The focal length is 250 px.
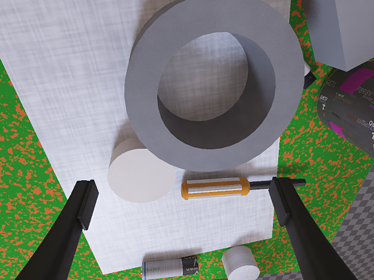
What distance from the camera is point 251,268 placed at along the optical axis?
28.9cm

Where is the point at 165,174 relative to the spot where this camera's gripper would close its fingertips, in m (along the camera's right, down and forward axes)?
(-0.017, 0.008, 0.091)

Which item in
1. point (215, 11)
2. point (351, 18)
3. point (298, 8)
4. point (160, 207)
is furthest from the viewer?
point (160, 207)

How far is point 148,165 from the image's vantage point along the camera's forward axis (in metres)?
0.205

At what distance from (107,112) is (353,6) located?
18.3 cm

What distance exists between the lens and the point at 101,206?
24.5 centimetres

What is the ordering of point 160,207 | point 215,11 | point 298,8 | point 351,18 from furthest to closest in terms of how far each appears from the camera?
point 160,207, point 298,8, point 351,18, point 215,11

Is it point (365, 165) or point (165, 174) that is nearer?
point (165, 174)

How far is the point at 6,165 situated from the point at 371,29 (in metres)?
0.290

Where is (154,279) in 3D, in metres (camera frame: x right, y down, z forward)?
(-0.041, 0.176, 0.315)

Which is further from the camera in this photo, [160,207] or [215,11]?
[160,207]

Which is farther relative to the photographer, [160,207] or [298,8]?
[160,207]

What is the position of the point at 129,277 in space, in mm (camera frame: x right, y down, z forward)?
(-70, 168, 305)

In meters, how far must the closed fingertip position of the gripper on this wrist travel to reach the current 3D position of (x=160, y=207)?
0.146

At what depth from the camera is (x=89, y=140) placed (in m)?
0.209

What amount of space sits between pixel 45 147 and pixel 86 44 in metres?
0.092

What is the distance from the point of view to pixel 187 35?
137 millimetres

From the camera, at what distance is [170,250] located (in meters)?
0.292

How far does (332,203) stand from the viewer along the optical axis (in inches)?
11.69

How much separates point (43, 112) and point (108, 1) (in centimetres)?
9.5

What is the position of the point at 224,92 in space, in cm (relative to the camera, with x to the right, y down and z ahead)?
(3.1, -4.0, 20.8)

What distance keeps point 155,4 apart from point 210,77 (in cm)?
6.6

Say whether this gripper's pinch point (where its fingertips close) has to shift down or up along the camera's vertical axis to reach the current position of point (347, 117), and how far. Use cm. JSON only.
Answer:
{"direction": "up", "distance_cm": 3.8}

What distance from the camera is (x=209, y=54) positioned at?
0.191 meters

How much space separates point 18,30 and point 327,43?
0.213m

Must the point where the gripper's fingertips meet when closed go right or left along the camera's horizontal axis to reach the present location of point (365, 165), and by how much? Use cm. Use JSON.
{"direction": "right", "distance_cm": 19.8}

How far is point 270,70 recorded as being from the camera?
0.524 ft
